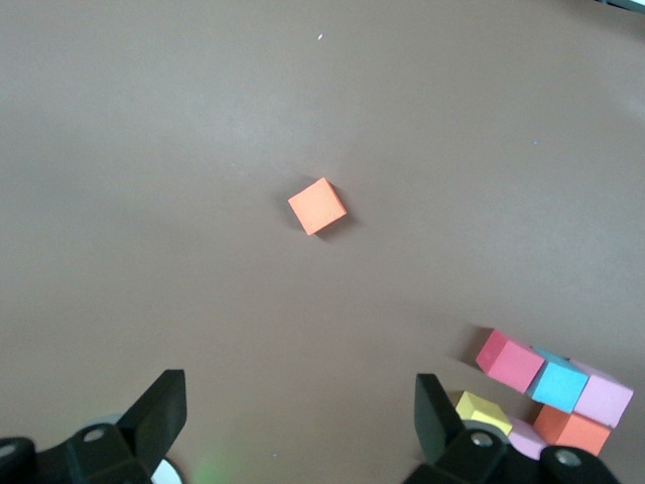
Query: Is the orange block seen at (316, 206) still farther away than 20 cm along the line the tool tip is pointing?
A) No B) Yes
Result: B
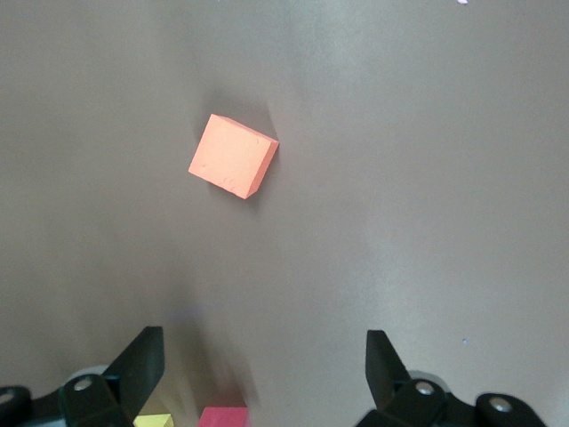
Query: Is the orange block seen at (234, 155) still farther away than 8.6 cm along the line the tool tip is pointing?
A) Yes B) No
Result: A
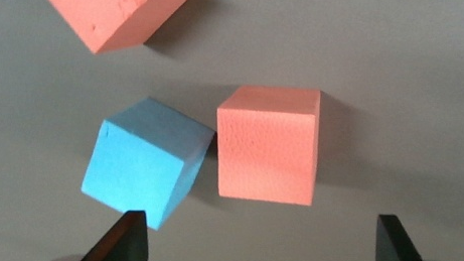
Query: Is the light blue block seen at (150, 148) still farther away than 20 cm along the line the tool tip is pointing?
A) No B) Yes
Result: A
